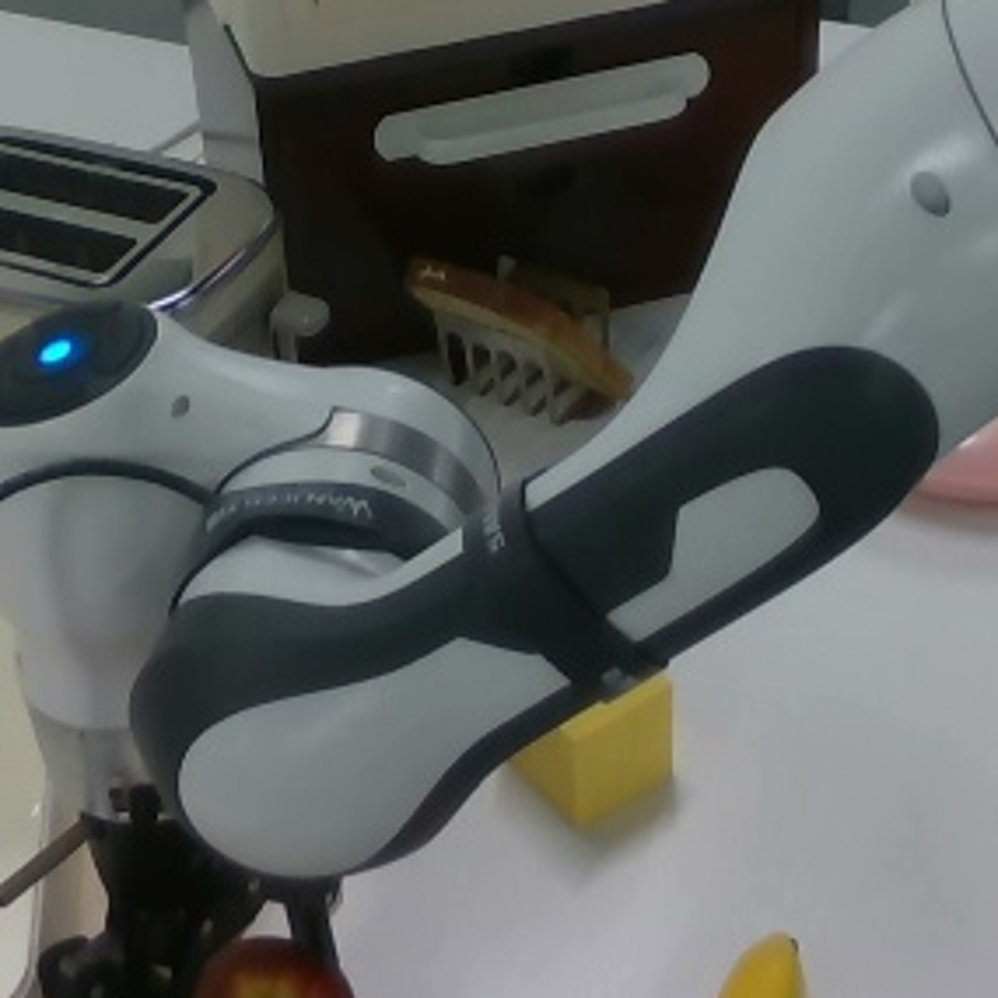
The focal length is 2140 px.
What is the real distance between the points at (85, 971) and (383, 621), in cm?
27.4
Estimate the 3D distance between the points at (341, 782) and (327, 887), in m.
0.291
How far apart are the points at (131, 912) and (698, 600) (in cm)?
31.9
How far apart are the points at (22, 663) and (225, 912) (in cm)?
15.9
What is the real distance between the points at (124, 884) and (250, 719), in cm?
21.9
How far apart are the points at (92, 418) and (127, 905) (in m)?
0.229
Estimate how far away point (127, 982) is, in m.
0.829
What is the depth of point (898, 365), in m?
0.558
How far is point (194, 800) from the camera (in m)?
0.618
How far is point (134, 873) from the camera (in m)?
0.781
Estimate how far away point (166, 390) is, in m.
0.681
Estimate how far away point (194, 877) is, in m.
0.778
